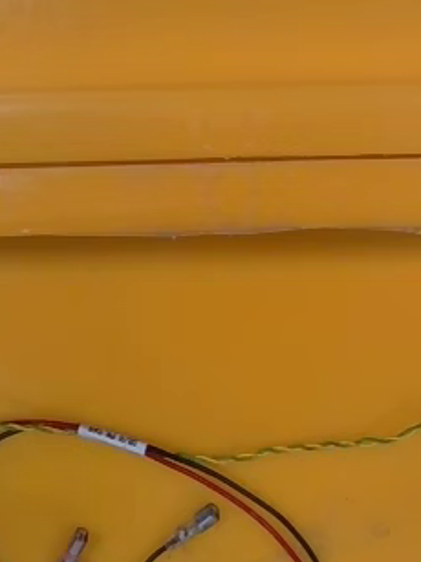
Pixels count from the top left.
- Which is more close to camera, the spot at column 229, row 116 or the spot at column 88, row 376?
A: the spot at column 88, row 376
B: the spot at column 229, row 116
- B
- How far does the spot at column 32, row 59 lie from the point of view of this shot?
A: 8 cm
B: 5 cm
C: 22 cm
D: 14 cm
- C
- Find the distance between the spot at column 108, row 21 and the camera.
A: 41 cm
B: 77 cm
C: 12 cm
D: 22 cm
- D
- which is deeper the spot at column 291, row 550 or the spot at column 130, row 129
A: the spot at column 291, row 550
B: the spot at column 130, row 129
- A
- For this image, determine the depth of the spot at column 403, row 187.
A: 23 cm
B: 35 cm
C: 16 cm
- C
- I'd like to know the distance between the spot at column 88, row 376 and the spot at column 108, row 21.
A: 11 cm
B: 6 cm
- A
